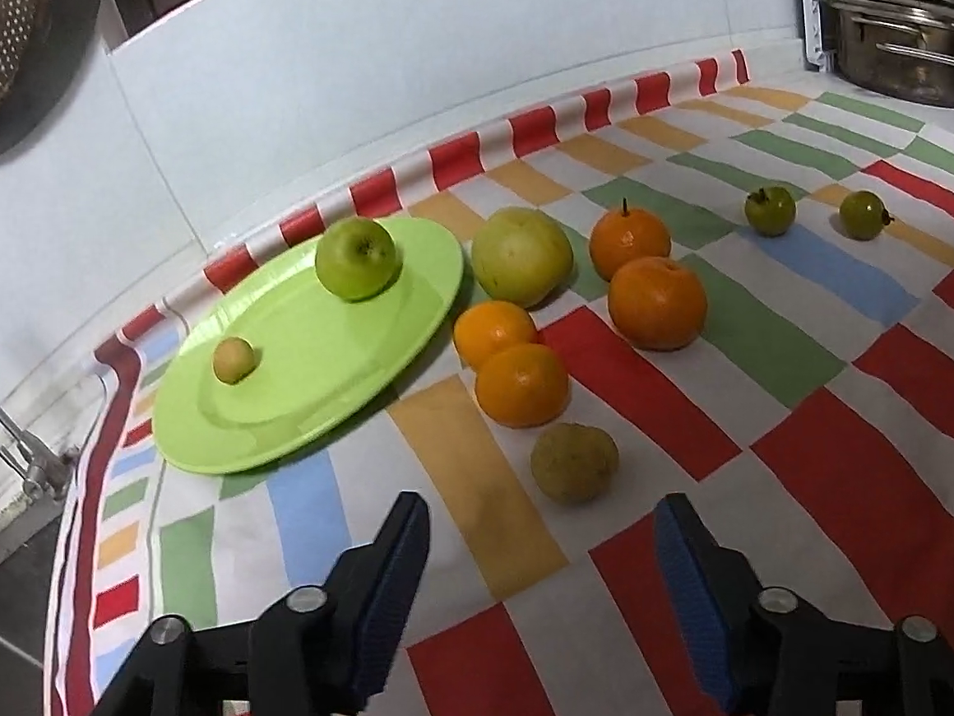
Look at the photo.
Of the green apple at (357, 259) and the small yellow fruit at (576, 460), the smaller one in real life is the small yellow fruit.
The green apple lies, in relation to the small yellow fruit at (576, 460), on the left side of it in the image.
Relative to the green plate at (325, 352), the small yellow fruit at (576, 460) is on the right in the image.
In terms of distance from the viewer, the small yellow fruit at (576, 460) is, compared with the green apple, closer.
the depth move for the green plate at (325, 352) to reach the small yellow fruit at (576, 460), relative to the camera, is closer
